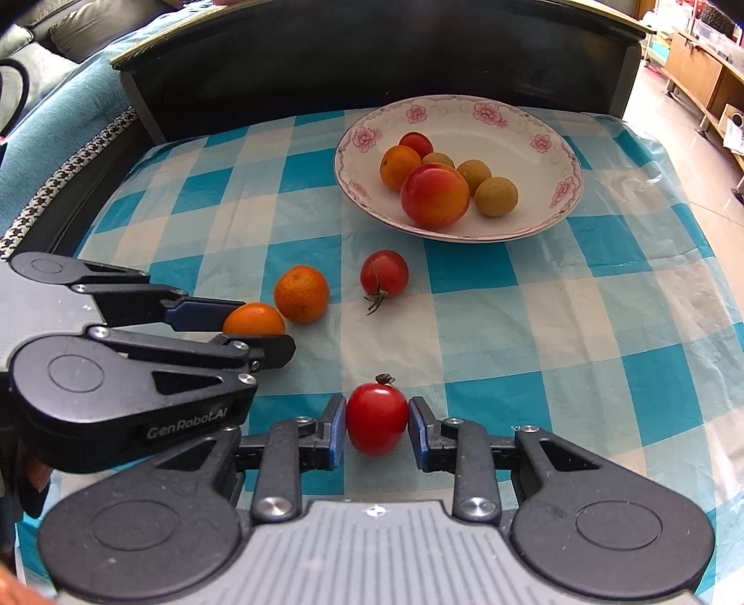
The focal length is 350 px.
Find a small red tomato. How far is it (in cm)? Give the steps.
Location: (375, 408)
Edge pixels: (359, 386), (394, 447)
Size in pixels = √((394 - 359)² + (447 - 386)²) = 70 px
Real size ≈ 2.8 cm
Depth = focal length · real size / size in pixels = 350 · 2.8 / 70 = 14.0 cm
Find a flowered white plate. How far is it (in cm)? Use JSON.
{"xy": [517, 145], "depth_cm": 24.7}
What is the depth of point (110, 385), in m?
0.07
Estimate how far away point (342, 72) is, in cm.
29.2
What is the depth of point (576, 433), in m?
0.16
